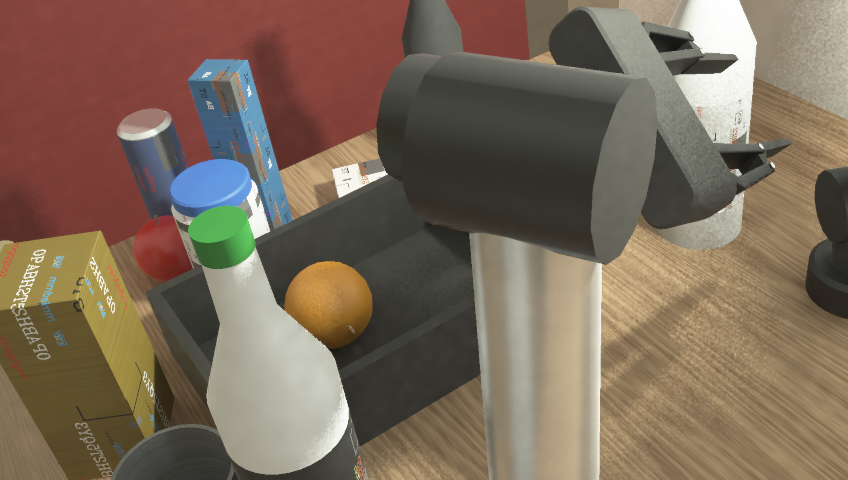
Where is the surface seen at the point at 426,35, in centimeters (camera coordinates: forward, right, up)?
(94.4, 0.2, 19.9)

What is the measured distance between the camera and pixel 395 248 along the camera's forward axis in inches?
36.56

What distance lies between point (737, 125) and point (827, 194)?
0.307 feet

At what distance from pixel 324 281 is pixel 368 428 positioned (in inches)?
4.98

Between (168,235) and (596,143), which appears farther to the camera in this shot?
(168,235)

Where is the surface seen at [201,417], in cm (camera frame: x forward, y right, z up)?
(79.6, -18.3, -14.6)

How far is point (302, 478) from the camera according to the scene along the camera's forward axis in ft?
1.81

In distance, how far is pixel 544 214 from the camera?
330 millimetres

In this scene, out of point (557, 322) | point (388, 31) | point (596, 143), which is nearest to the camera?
point (596, 143)

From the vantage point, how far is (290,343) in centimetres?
52.3

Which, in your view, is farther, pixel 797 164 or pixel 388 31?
pixel 388 31

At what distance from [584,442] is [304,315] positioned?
1.337 feet

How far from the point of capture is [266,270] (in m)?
0.86

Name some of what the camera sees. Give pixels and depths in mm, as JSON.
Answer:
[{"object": "can", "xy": [153, 156], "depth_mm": 918}]

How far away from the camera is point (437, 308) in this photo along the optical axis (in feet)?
2.80

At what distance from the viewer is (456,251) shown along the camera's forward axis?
2.993ft

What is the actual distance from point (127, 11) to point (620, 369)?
2.384 ft

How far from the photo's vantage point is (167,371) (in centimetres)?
84.4
